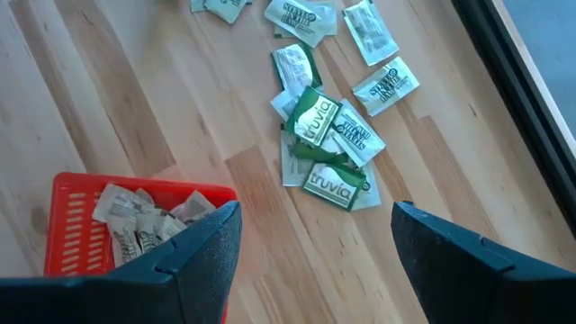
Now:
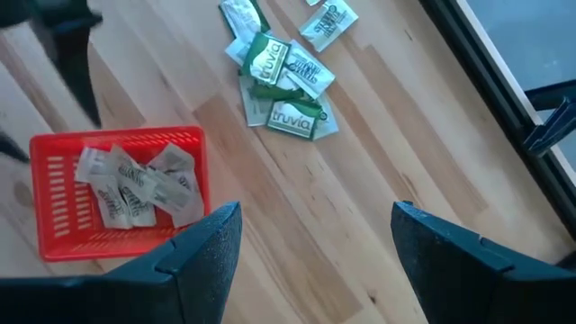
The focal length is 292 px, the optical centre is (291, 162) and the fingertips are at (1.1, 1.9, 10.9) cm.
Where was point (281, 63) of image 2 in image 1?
[328, 123]
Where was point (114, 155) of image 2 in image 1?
[137, 196]
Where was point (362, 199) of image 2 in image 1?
[396, 284]
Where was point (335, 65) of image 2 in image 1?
[387, 133]
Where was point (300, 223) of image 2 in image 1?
[322, 298]
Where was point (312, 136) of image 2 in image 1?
[351, 206]
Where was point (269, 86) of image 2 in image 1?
[312, 146]
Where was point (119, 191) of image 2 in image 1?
[135, 235]
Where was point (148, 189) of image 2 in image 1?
[164, 237]
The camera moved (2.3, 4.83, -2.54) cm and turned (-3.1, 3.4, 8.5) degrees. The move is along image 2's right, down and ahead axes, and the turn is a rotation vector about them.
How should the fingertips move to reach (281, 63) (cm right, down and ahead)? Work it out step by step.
Same point in image 1: (328, 123)
Lens distortion: small
Corrected for the turn = (328, 123) rotated by (3.1, -3.4, -8.5) degrees = (303, 103)
Parallax in y = 103 − 63 = 40 px
Pixels from centre = 103 − 162 = -59 px
Depth = (focal length × move down − pixels from centre × move ahead) / parallax = (292 × 4.83 − (-59) × (-2.54)) / 40 = (1410.36 − 149.86) / 40 = 1260.5 / 40 = 31.5 cm
Right of the camera = (x − centre x) × depth / focal length = (281 − 291) × 31.5 / 292 = -1.1 cm
Down from the camera = (y − centre y) × depth / focal length = (63 − 162) × 31.5 / 292 = -10.7 cm
From the fingertips = (right, down, depth) − fingertips = (-1.1, -10.7, 31.5) − (1.1, 1.9, 10.9) = (-2.2, -12.6, 20.6) cm
If I closed now, would that point be between the fingertips? no
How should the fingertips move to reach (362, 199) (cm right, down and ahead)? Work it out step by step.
Same point in image 1: (396, 284)
Lens distortion: small
Corrected for the turn = (396, 284) rotated by (3.1, -3.4, -8.5) degrees = (390, 249)
Parallax in y = 249 − 199 = 50 px
Pixels from centre = 249 − 162 = 87 px
Depth = (focal length × move down − pixels from centre × move ahead) / parallax = (292 × 4.83 − 87 × (-2.54)) / 50 = (1410.36 − (-220.98)) / 50 = 1631.34 / 50 = 32.6 cm
Right of the camera = (x − centre x) × depth / focal length = (362 − 291) × 32.6 / 292 = 7.9 cm
Down from the camera = (y − centre y) × depth / focal length = (199 − 162) × 32.6 / 292 = 4.1 cm
From the fingertips = (right, down, depth) − fingertips = (7.9, 4.1, 32.6) − (1.1, 1.9, 10.9) = (6.8, 2.2, 21.7) cm
If I closed now, would that point be between the fingertips? no
